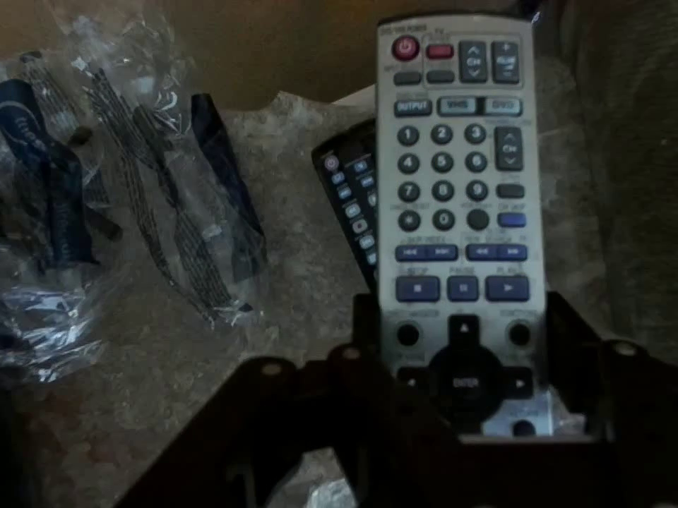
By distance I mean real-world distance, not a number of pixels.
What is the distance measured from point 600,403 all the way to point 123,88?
27.8cm

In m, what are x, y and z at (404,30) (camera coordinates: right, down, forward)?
(0.021, -0.070, 0.163)

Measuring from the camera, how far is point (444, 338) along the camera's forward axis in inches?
6.06

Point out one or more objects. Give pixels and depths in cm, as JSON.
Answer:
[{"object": "silver remote", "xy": [460, 168], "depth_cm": 15.8}, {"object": "single table", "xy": [306, 281], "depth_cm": 31.8}, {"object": "black remote", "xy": [346, 190], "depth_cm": 28.6}]

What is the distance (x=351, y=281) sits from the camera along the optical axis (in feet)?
1.024

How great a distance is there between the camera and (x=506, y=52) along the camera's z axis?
0.158 m

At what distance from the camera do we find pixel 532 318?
151mm

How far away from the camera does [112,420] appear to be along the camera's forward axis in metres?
0.340

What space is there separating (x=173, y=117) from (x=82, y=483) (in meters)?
0.241

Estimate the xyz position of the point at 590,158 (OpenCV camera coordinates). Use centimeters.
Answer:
(14.6, -5.6, 29.5)

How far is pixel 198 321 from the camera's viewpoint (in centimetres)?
33.1

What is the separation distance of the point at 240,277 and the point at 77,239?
3.93 inches

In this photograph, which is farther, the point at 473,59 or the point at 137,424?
the point at 137,424

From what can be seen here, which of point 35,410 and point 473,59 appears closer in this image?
point 473,59

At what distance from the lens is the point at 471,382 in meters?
0.150

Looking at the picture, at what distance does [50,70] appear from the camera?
30.8 cm

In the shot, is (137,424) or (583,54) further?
(137,424)

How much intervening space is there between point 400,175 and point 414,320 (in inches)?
1.77
